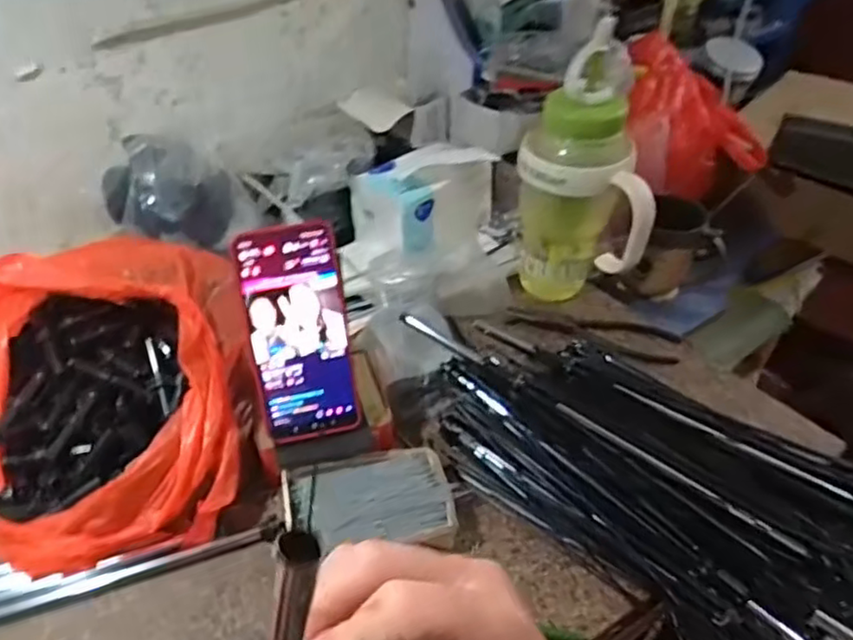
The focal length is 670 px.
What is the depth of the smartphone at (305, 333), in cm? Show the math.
Opposite edges: (278, 225), (322, 436)
Real size across the view ≈ 16.7 cm
Size in pixels = √((322 - 278)² + (436 - 225)²) = 216 px
Depth = focal length × real size / size in pixels = 670 × 16.7 / 216 = 51.8 cm
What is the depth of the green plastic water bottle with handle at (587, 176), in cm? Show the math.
Opposite edges: (609, 14), (609, 275)
Real size across the view ≈ 26.0 cm
Size in pixels = 275 - 14 = 261 px
Depth = focal length × real size / size in pixels = 670 × 26.0 / 261 = 66.7 cm
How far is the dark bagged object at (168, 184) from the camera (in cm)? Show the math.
Opposite edges: (101, 191), (233, 191)
Real size across the view ≈ 13.9 cm
Size in pixels = 233 - 101 = 132 px
Depth = focal length × real size / size in pixels = 670 × 13.9 / 132 = 70.6 cm
